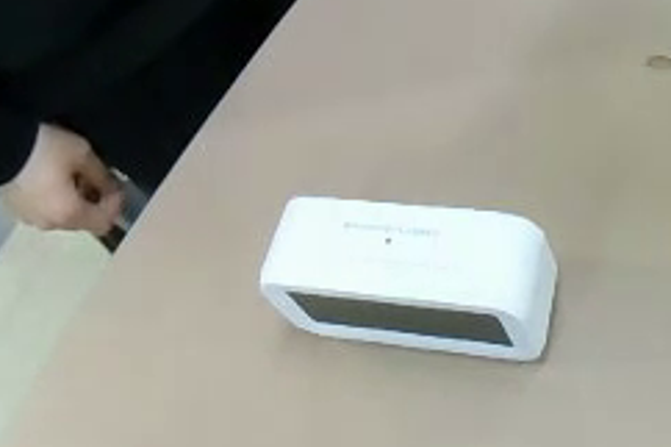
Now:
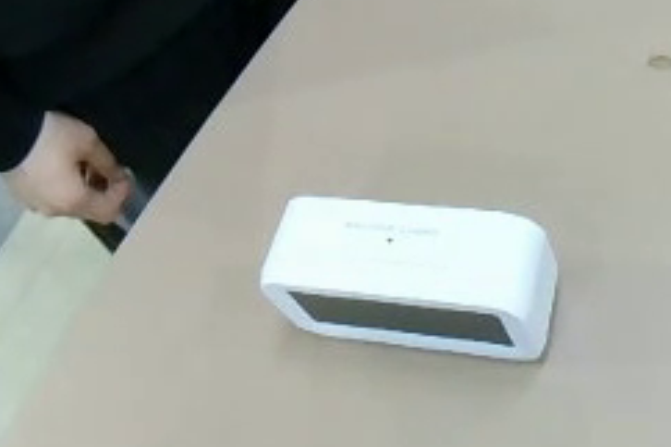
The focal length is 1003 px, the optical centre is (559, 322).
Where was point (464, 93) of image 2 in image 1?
[462, 93]
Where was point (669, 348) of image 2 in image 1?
[667, 348]
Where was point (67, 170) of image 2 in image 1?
[62, 183]
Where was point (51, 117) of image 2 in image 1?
[45, 130]
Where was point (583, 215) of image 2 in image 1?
[581, 215]
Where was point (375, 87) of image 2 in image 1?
[373, 88]
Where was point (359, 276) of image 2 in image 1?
[356, 276]
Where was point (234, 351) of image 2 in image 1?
[232, 352]
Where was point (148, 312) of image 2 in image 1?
[146, 313]
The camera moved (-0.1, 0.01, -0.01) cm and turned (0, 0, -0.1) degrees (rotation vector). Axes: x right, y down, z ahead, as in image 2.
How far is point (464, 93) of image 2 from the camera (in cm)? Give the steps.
In image 1: (462, 93)
Lens distortion: small
With the camera's turn undone = (462, 93) rotated by (0, 0, 0.1) degrees = (462, 93)
Parallax in x = 462 - 464 = -2 px, too small to triangulate
Depth ~ 56.6 cm
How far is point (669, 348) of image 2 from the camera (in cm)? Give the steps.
In image 1: (667, 348)
Lens distortion: small
With the camera's turn undone = (667, 348) rotated by (0, 0, 0.1) degrees = (667, 348)
Parallax in x = 667 - 669 = -2 px, too small to triangulate
Depth ~ 49.2 cm
